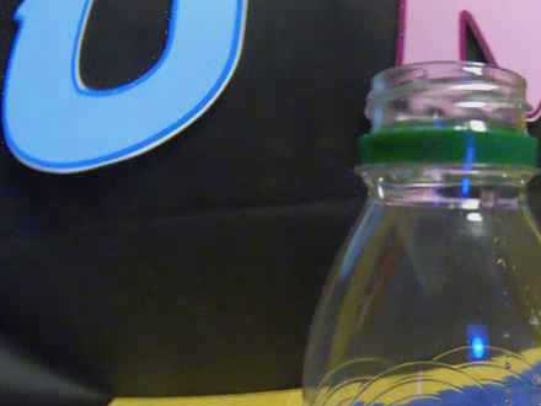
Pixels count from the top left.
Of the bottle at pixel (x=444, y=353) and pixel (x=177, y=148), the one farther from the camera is pixel (x=177, y=148).
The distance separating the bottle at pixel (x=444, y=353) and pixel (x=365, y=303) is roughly 0.018 m.
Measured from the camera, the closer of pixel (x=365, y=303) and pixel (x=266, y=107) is pixel (x=365, y=303).
